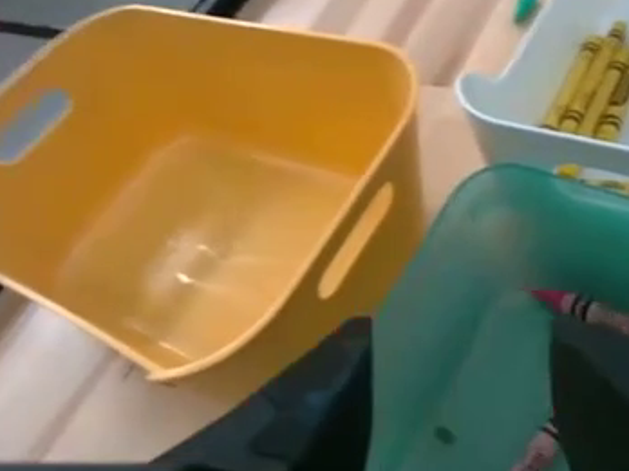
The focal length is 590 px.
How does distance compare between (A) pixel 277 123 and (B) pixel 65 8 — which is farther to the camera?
(B) pixel 65 8

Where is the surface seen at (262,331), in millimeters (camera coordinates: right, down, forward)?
(-14, 27, 170)

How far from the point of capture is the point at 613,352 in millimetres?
81

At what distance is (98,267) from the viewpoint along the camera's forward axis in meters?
0.32

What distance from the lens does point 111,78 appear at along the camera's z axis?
32.4cm

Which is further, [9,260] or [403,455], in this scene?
[9,260]

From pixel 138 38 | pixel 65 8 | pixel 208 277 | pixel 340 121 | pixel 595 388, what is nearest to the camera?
pixel 595 388

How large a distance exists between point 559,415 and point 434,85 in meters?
0.26

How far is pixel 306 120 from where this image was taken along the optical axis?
283 mm

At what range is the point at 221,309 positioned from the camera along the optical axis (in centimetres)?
27.6

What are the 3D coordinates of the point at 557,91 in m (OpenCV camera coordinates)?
(0.117, -0.070, 0.269)

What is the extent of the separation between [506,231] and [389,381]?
67 millimetres

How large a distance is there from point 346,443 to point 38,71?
28.6cm

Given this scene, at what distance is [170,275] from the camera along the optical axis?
0.984 feet

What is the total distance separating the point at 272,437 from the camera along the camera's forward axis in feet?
0.21

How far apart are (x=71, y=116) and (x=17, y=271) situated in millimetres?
81

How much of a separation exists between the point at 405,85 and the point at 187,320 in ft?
0.48

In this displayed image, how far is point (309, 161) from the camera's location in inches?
12.01

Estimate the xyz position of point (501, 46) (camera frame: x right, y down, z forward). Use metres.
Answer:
(0.106, -0.108, 0.319)

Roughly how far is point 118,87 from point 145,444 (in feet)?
0.60

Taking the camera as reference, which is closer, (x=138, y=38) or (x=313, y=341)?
(x=313, y=341)

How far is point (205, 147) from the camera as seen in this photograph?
343 mm

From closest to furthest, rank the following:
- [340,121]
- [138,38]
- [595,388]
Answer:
[595,388] → [340,121] → [138,38]
